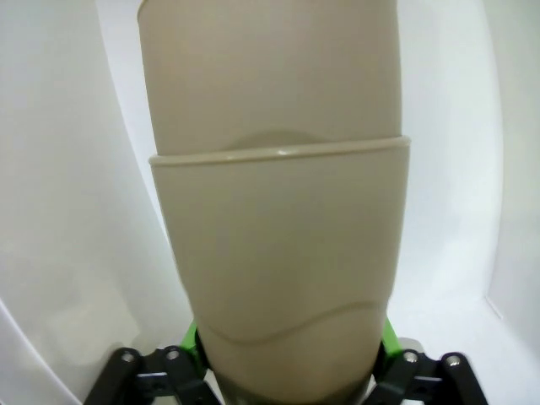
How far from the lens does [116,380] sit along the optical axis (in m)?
0.073

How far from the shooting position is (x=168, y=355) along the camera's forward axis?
0.091m

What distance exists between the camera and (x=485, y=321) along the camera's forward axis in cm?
22.1

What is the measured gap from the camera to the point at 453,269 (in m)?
0.242

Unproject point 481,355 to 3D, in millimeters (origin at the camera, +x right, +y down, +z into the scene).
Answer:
(197, 134, 209)

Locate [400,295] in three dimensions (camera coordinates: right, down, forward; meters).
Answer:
(0.114, 0.073, 0.240)

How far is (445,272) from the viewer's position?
0.793 feet

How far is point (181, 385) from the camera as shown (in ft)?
0.256

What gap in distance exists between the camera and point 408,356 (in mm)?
88

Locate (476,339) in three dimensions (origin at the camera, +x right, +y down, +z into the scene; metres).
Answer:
(0.191, 0.119, 0.216)

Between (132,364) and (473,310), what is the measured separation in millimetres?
279

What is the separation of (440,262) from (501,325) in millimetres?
97

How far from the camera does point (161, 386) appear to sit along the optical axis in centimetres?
8.6

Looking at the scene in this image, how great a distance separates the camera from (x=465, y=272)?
0.785 ft

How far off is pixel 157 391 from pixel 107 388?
21mm
